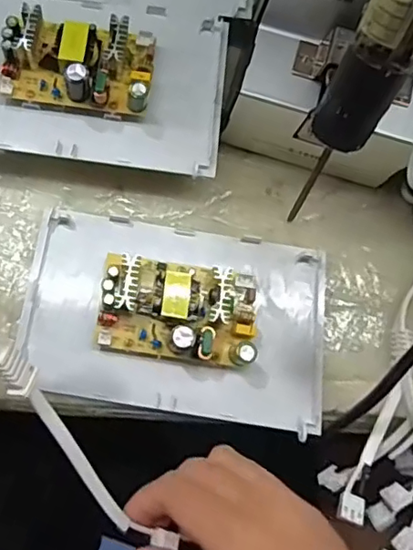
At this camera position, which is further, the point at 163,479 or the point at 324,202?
the point at 324,202

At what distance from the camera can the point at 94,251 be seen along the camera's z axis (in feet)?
1.225

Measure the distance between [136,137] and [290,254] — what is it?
0.444 ft

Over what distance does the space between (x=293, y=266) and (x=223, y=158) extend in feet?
0.306

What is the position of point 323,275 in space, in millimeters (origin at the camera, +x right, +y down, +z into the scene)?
(79, -2, 397)

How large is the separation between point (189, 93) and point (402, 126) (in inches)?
5.38

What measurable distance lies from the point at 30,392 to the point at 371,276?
258 millimetres

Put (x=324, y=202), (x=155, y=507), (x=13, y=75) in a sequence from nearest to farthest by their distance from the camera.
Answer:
(x=155, y=507) < (x=13, y=75) < (x=324, y=202)

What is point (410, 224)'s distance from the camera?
41.9cm

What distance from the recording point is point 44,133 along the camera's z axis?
341mm

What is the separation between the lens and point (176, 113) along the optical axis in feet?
1.186

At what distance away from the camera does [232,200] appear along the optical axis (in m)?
0.401

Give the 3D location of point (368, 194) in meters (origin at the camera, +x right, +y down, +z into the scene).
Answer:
(0.119, -0.062, 0.422)

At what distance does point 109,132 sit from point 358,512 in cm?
27.4

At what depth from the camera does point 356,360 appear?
389 mm

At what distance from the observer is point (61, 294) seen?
36.3 cm

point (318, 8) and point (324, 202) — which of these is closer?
point (318, 8)

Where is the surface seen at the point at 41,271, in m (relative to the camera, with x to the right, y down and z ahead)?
(-0.112, -0.002, 0.363)

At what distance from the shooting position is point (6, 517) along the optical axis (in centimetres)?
47.8

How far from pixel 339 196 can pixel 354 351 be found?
0.112 meters

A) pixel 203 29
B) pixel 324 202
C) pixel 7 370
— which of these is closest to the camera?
pixel 7 370

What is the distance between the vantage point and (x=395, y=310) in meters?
0.403

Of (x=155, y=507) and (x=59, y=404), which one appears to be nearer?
(x=155, y=507)
